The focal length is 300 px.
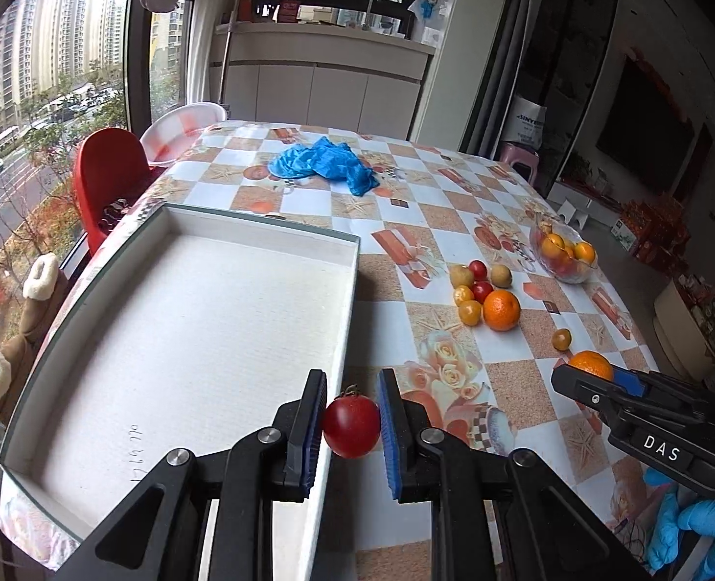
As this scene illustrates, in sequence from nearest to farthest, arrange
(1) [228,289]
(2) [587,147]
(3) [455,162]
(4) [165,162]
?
(1) [228,289] → (3) [455,162] → (4) [165,162] → (2) [587,147]

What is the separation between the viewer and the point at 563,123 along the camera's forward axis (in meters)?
1.653

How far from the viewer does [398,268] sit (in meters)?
0.306

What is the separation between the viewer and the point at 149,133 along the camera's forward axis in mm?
905

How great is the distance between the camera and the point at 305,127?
59.6cm

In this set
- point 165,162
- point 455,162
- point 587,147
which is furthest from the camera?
point 587,147

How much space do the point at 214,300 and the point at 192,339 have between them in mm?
43

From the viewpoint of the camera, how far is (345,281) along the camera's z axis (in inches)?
10.86

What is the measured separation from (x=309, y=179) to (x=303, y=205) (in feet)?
0.247

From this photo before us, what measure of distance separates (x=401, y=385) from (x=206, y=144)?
0.513 metres

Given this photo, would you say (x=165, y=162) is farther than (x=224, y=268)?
Yes

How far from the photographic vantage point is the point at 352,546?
0.129 metres

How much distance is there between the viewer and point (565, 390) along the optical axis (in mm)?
148

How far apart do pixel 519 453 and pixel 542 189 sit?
8.684ft

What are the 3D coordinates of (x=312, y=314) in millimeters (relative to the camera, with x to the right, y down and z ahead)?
(-36, 20, 242)

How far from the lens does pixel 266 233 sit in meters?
0.277

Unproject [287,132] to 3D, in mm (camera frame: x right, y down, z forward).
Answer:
(-143, -326, 550)

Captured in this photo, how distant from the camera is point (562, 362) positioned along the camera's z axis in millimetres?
260

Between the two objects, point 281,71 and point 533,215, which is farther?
point 281,71

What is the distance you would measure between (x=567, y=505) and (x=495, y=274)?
0.973 ft

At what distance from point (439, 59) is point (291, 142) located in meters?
1.211

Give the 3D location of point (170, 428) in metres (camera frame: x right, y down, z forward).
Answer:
(-0.119, 0.086, 0.150)

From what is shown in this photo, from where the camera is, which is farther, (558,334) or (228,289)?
(558,334)
